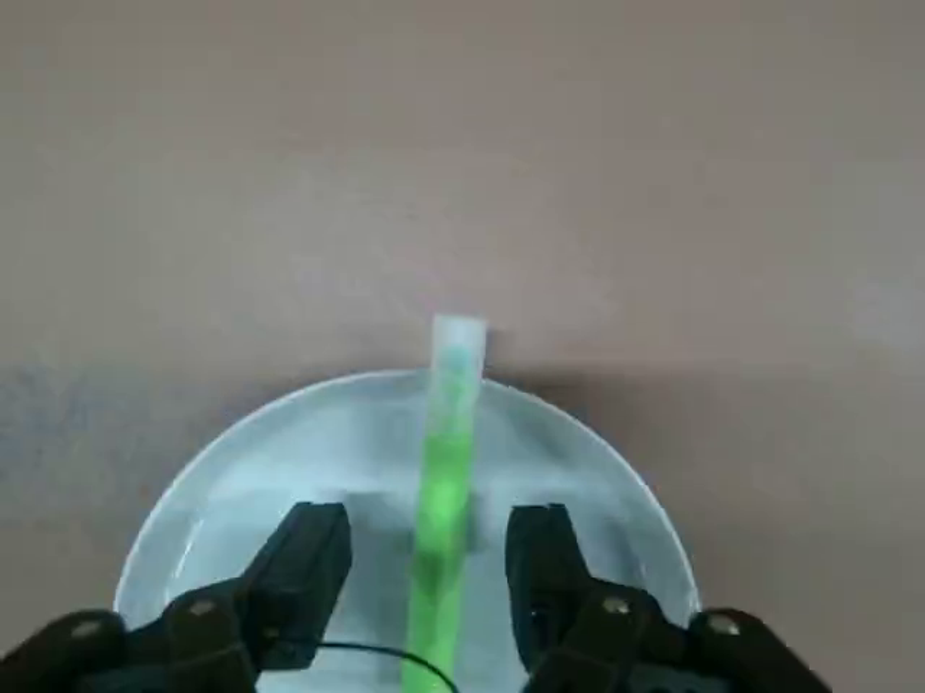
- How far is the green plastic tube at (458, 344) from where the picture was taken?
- That's 17.6 centimetres.
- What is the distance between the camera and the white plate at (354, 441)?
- 18.7 centimetres or so.
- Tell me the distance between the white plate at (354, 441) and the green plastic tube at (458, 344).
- Close to 4.9 centimetres.
